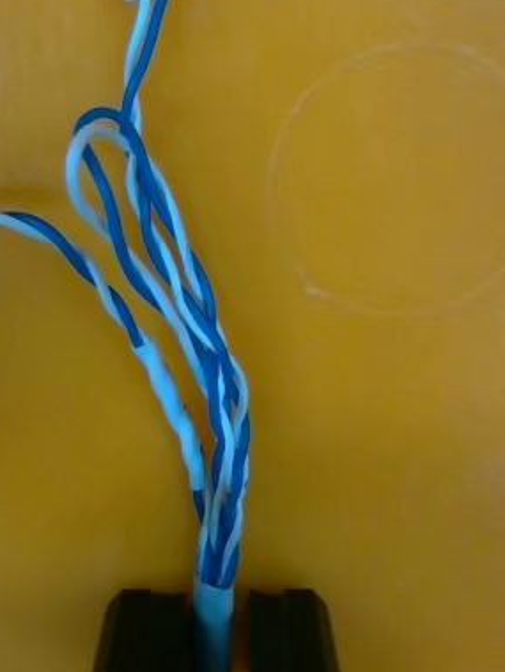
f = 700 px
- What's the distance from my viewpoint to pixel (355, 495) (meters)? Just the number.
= 0.099
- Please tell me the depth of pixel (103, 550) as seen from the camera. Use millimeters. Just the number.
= 101
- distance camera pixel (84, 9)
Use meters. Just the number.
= 0.072
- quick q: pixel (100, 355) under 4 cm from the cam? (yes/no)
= no
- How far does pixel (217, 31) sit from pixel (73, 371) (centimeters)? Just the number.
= 4.5
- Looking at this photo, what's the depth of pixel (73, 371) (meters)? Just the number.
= 0.089
